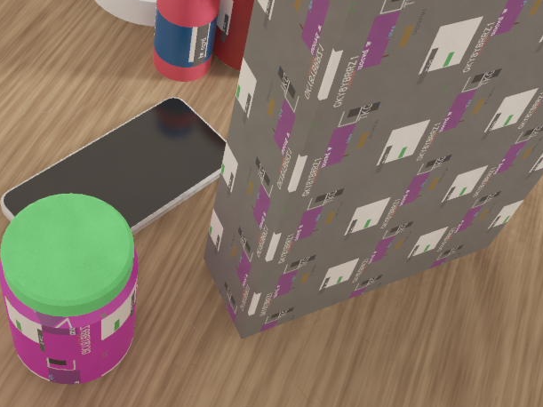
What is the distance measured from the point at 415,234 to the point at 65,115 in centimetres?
24.9

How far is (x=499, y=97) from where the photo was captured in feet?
1.191

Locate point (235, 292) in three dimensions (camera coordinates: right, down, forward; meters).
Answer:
(-0.020, 0.051, 0.459)

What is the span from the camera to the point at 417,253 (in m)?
0.489

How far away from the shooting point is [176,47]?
54.9 cm

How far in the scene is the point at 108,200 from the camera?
1.650 ft

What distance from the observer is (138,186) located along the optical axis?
512 millimetres

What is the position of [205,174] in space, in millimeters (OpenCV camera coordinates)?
(-43, -19, 526)

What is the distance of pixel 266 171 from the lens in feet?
1.200

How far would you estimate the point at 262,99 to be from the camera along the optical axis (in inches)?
13.64

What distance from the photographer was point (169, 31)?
1.772ft

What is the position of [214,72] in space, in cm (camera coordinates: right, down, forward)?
(-4.2, -9.6, 58.8)

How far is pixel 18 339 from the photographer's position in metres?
0.414
